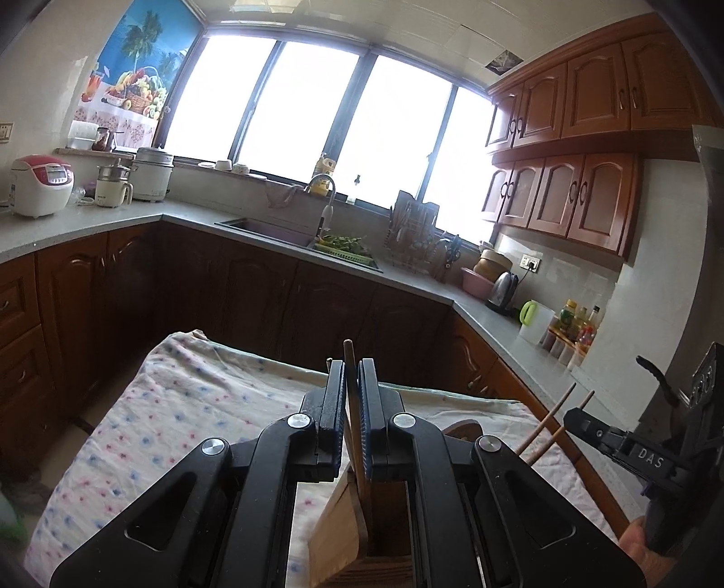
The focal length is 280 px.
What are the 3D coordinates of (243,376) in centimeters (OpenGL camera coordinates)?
(-16.3, -12.4, -40.2)

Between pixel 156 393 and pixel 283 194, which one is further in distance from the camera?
pixel 283 194

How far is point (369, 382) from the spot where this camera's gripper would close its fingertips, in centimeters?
3.1

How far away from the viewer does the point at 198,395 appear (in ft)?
1.059

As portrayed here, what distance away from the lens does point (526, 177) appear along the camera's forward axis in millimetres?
1199

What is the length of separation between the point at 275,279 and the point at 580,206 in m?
1.333

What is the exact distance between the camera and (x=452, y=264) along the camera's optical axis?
5.276 ft

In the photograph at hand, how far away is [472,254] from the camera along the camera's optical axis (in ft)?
5.482

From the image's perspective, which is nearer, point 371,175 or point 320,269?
point 320,269

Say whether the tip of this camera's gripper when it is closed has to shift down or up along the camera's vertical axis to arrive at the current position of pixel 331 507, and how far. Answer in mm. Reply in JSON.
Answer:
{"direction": "down", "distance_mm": 125}

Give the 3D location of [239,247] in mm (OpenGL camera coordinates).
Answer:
(-461, 209, -1109)

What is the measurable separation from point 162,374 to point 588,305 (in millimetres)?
1493

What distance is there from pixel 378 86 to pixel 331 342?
1.720 m

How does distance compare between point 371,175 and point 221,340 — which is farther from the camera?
point 371,175

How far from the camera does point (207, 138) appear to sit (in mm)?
1584

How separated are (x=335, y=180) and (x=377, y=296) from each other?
2.982 feet

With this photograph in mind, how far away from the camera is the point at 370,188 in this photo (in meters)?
1.742

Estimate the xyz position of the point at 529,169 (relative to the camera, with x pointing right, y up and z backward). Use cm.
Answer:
(99.0, 69.6, -117.8)

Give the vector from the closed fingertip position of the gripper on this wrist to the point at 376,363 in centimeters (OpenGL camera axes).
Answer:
(13.5, -28.7, -118.6)

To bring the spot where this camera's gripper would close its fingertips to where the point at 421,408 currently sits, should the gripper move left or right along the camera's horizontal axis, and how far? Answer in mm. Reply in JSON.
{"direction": "right", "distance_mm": 132}

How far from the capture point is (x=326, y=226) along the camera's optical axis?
58.83 inches

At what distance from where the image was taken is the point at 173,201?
141.8 centimetres

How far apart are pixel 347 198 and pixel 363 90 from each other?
830 millimetres

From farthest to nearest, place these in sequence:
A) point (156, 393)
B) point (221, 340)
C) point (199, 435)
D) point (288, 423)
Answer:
1. point (221, 340)
2. point (156, 393)
3. point (199, 435)
4. point (288, 423)

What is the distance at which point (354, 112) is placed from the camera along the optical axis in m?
1.586

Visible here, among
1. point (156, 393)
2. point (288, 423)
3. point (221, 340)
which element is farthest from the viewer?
point (221, 340)

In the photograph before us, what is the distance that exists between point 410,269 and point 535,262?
77.6 cm
